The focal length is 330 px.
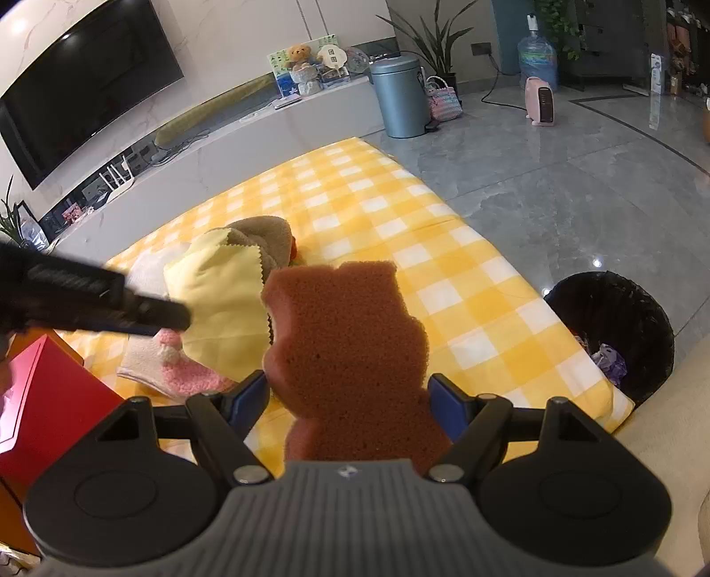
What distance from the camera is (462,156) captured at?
1256 millimetres

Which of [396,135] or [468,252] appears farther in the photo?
[396,135]

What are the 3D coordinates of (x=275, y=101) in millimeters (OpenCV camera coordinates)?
(-413, -1102, 1582)

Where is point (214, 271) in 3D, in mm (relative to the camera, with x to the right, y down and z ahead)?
(-96, -20, 223)

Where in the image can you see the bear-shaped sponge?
(350, 355)

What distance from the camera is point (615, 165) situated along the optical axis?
96.7 centimetres

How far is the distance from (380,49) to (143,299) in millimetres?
2062

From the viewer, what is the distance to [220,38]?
4.160 feet

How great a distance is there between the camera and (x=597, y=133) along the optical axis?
1.165 meters

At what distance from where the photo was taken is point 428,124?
1.505m

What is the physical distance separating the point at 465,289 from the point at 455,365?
7.2 centimetres

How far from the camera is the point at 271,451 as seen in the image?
217 millimetres

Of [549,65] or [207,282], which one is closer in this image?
[207,282]

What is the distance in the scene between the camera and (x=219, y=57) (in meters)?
1.344

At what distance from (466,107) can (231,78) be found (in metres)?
1.359

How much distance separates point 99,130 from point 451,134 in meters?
1.908

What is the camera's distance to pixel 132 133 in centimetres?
144.5
